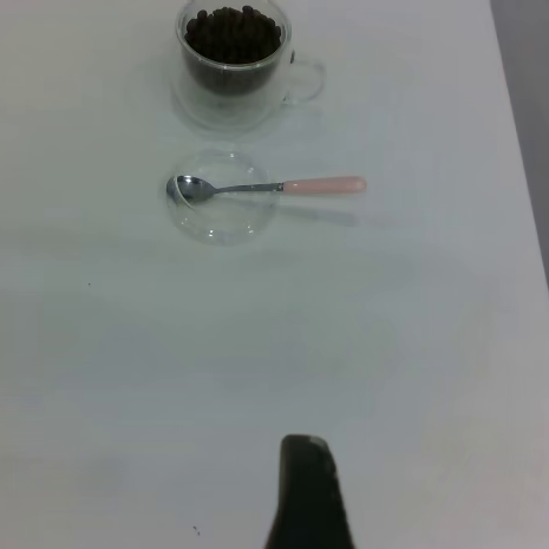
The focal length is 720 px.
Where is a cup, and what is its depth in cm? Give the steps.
Pixel: (222, 95)
Edges: (172, 64), (321, 64)
Size in pixels = 321 - 172 = 149 px
Real size ≈ 12.8 cm
Depth = focal length * real size / size in pixels = 720 * 12.8 / 149 = 61.9 cm
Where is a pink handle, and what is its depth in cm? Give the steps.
Pixel: (332, 185)
Edges: (283, 187), (366, 184)
Size in pixels = sqrt((366 - 283)^2 + (187 - 184)^2) = 83 px
Real size ≈ 6.2 cm
Depth = focal length * real size / size in pixels = 720 * 6.2 / 83 = 53.8 cm
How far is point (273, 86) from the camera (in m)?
0.61
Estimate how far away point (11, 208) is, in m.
0.54
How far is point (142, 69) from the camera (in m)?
0.61
